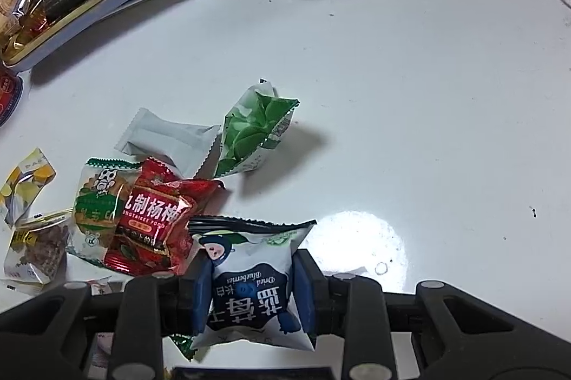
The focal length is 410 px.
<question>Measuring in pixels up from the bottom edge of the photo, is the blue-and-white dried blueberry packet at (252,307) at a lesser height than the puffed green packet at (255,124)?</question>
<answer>yes</answer>
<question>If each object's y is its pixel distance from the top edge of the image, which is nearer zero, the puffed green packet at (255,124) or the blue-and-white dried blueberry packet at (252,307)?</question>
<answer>the puffed green packet</answer>
